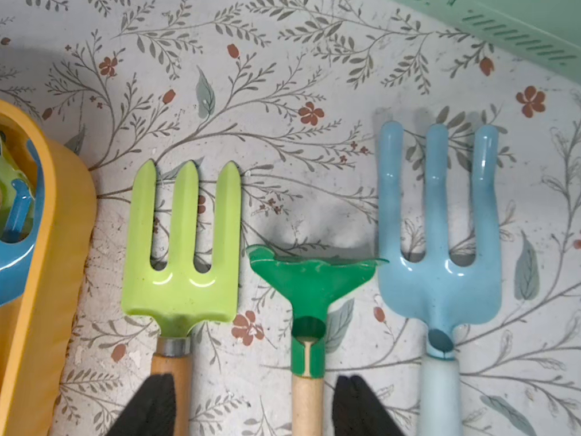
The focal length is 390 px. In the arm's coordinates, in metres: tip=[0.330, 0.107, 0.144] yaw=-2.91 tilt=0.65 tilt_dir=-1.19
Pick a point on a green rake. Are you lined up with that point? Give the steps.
Green rake: at (312, 278)
Where the gripper would land if lowered straight down: (286, 312)
Gap right in the image: about 0.015 m
Gap up in the image: about 0.019 m
Image right, in the arm's axes = (cos(yaw), sin(yaw)) = (cos(-2.91), sin(-2.91)) = (-0.973, -0.230)
Image up, in the arm's axes = (-sin(yaw), cos(yaw)) = (0.230, -0.973)
Move = gap right * image right + gap up * image up = 0.015 * (-0.973, -0.230) + 0.019 * (0.230, -0.973) = (-0.010, -0.022) m
Target = tip + move = (0.330, 0.107) + (-0.010, -0.022) = (0.320, 0.085) m
Length of the move = sqrt((-0.010)^2 + (-0.022)^2) = 0.024 m
Lined up (within 0.02 m)? 0.024 >= 0.02, so no
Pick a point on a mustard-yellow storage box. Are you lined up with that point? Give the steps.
Mustard-yellow storage box: at (66, 219)
Where the gripper would land if lowered straight down: (286, 312)
Gap right in the image: about -0.114 m
Gap up in the image: about 0.047 m
Image right, in the arm's axes = (cos(yaw), sin(yaw)) = (cos(-2.91), sin(-2.91)) = (-0.973, -0.230)
Image up, in the arm's axes = (-sin(yaw), cos(yaw)) = (0.230, -0.973)
Move = gap right * image right + gap up * image up = -0.114 * (-0.973, -0.230) + 0.047 * (0.230, -0.973) = (0.122, -0.020) m
Target = tip + move = (0.330, 0.107) + (0.122, -0.020) = (0.452, 0.087) m
Length of the move = sqrt(0.122^2 + (-0.020)^2) = 0.124 m
Lined up (within 0.02 m)? 0.124 >= 0.02, so no
